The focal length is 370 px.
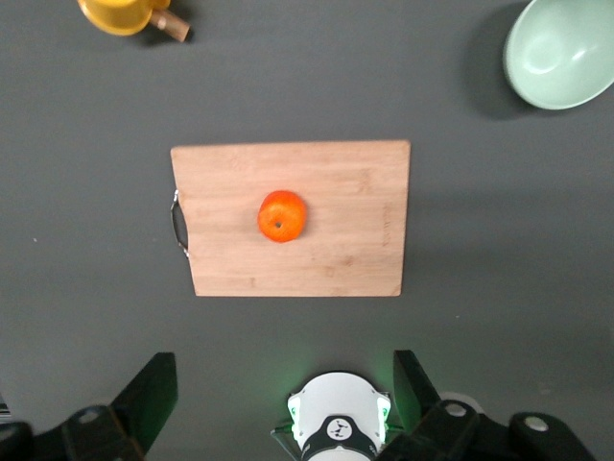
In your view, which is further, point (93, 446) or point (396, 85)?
point (396, 85)

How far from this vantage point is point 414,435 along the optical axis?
88mm

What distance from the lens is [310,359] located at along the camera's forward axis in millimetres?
650

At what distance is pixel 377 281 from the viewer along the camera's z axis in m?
0.578

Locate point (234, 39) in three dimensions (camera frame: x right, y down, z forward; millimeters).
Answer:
(-97, -249, 474)

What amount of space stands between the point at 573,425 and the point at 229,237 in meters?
0.704

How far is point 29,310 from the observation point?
0.642 metres

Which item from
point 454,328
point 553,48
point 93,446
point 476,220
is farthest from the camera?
point 454,328

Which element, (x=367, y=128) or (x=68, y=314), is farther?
(x=68, y=314)

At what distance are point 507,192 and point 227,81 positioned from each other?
0.419m

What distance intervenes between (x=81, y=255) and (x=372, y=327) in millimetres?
491

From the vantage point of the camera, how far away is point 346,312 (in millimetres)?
611

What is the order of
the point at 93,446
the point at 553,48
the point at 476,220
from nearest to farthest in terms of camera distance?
1. the point at 93,446
2. the point at 553,48
3. the point at 476,220

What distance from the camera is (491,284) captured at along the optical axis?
1.906 feet

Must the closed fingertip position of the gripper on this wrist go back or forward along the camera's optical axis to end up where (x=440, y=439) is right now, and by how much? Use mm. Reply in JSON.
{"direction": "back", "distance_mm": 75}

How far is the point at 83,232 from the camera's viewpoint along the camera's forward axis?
583mm

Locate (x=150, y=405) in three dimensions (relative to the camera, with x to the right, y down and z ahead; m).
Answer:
(-0.054, 0.058, 0.126)

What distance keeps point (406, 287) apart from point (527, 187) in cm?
22.6

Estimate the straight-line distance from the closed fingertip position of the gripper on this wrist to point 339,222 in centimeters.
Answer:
39.2

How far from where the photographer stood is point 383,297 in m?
0.598

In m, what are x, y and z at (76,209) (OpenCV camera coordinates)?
(-0.361, -0.038, 0.569)

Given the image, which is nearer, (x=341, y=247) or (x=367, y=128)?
(x=367, y=128)

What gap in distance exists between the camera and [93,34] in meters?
0.479

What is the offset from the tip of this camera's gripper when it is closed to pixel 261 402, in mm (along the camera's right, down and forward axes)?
(-80, 251, 527)

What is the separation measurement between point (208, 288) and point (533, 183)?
1.676 ft

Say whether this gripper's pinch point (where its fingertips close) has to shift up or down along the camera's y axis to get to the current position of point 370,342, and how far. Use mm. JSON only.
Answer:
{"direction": "down", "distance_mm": 120}

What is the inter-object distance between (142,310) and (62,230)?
17.8 centimetres
